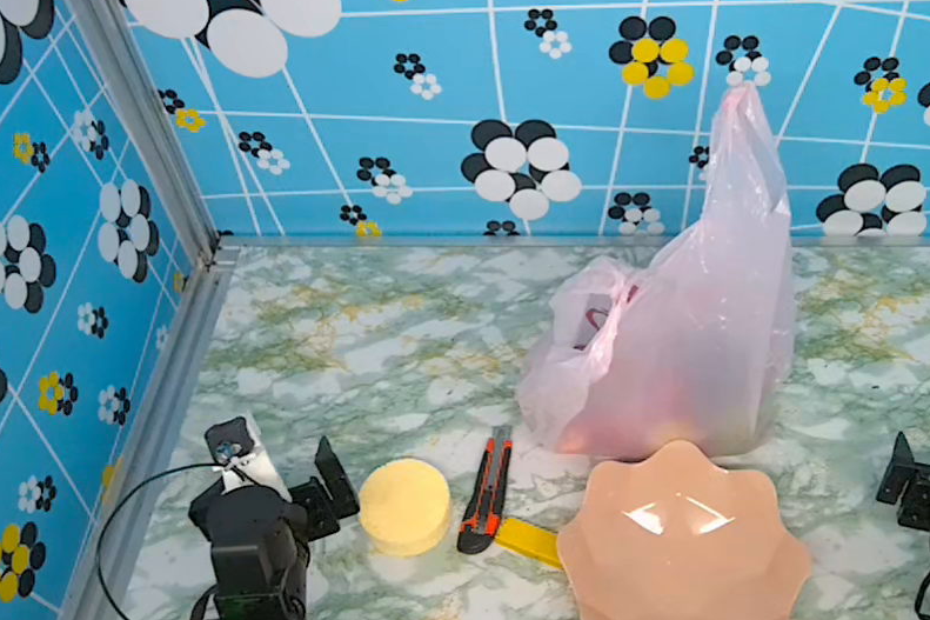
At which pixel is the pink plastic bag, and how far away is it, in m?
(681, 346), 0.901 m
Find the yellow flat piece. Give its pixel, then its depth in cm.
(522, 538), 93.8 cm
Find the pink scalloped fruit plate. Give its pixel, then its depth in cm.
(678, 561), 92.7 cm
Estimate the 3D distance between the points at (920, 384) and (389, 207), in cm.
74.5
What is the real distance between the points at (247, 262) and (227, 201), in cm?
9.3
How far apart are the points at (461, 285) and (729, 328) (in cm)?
42.3
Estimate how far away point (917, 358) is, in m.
1.099
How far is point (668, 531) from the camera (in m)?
0.939
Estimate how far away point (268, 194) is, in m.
1.216
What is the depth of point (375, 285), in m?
1.176
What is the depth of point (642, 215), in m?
1.252
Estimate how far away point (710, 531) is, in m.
0.938
